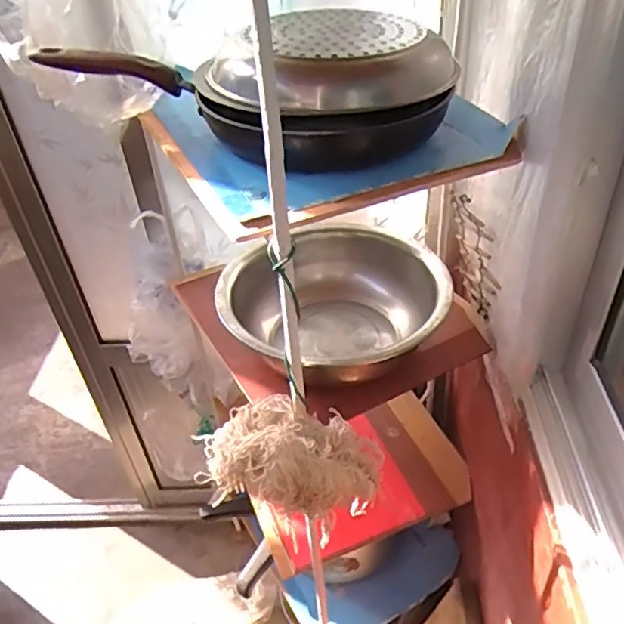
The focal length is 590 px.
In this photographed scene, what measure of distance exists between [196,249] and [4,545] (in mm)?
1063

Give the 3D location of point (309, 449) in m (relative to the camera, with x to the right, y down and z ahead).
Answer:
(-0.003, 0.145, 0.626)

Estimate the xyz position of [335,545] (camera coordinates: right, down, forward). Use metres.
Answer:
(0.035, 0.349, 0.896)

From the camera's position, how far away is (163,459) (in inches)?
49.64

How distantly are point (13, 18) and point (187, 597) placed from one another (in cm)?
117.8

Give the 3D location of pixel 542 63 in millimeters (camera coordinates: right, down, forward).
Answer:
(221, -239, 565)

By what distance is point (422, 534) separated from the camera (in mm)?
1188

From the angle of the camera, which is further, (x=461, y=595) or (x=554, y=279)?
(x=461, y=595)

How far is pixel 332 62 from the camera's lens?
58.2 cm

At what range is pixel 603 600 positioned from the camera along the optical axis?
0.523 metres

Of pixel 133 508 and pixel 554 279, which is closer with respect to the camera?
pixel 554 279

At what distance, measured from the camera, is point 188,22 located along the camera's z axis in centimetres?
78.2

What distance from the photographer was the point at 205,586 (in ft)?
4.406

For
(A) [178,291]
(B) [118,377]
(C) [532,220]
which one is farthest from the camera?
(B) [118,377]

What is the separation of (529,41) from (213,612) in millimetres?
1251

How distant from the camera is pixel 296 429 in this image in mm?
638

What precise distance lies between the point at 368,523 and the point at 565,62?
68.4 cm

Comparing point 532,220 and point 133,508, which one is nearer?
point 532,220

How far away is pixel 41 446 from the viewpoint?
5.762 ft

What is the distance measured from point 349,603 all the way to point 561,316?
30.23 inches

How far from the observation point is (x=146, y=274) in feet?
3.228

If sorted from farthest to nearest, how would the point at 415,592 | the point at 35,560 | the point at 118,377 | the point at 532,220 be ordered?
1. the point at 35,560
2. the point at 118,377
3. the point at 415,592
4. the point at 532,220

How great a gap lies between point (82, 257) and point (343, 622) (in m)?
0.818
